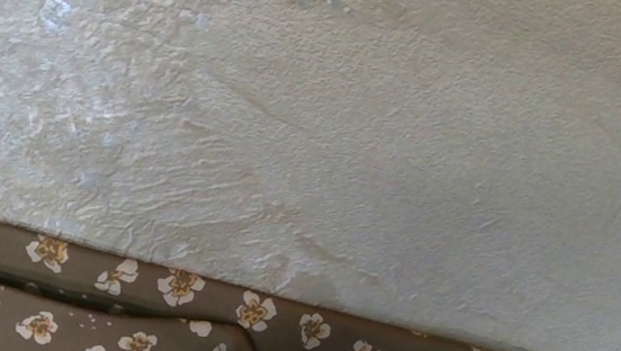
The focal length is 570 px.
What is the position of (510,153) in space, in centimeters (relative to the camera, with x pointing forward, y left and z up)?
(12.9, -4.2, 0.4)

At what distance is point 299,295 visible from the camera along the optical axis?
140 mm

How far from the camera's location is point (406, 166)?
12.8 centimetres

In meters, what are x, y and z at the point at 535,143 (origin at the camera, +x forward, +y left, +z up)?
(0.128, -0.047, 0.006)

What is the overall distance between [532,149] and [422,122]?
25 millimetres

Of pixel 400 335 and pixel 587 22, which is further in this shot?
pixel 400 335

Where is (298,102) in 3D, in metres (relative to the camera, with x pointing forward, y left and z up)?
(0.120, 0.003, 0.015)

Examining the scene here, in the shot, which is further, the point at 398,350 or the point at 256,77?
the point at 398,350

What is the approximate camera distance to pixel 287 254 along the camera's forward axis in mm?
135

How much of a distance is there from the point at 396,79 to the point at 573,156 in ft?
0.141

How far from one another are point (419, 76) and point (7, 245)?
3.93 inches

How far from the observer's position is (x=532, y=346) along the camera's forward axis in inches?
5.99

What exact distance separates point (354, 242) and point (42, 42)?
8.0 centimetres

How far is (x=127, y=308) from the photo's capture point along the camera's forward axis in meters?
0.135

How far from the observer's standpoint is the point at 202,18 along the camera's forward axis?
4.37 inches

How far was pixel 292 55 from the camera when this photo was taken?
116 mm

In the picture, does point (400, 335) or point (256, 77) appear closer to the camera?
point (256, 77)

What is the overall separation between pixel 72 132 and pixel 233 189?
0.121ft

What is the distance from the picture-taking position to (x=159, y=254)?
0.432ft

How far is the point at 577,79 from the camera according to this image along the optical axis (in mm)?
123
